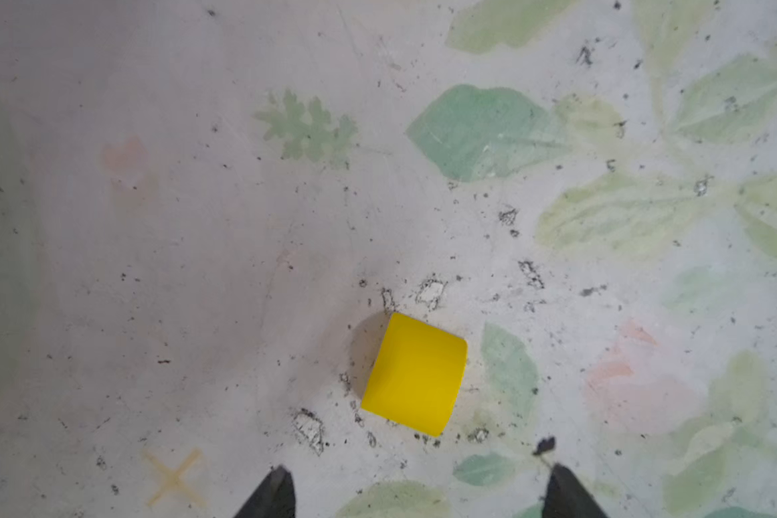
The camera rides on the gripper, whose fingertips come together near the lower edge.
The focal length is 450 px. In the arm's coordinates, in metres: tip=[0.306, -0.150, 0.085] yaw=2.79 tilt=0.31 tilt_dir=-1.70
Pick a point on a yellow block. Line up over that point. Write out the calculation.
Yellow block: pixel (412, 391)
Spot straight below the gripper: (429, 372)
Gap right in the image ≈ -0.005 m
Gap up in the image ≈ -0.006 m
Image right, in the arm's axes = (cos(yaw), sin(yaw)) = (cos(2.79), sin(2.79)) = (-0.939, 0.344)
Image up, in the arm's axes = (-sin(yaw), cos(yaw)) = (-0.344, -0.939)
Move = gap right * image right + gap up * image up = -0.005 * (-0.939, 0.344) + (-0.006) * (-0.344, -0.939) = (0.007, 0.004) m
Goal = tip + move = (0.306, -0.150) + (0.007, 0.004) = (0.313, -0.146) m
Length of the move = sqrt(0.007^2 + 0.004^2) = 0.008 m
Already lined up (within 0.02 m)? 0.008 < 0.02, so yes
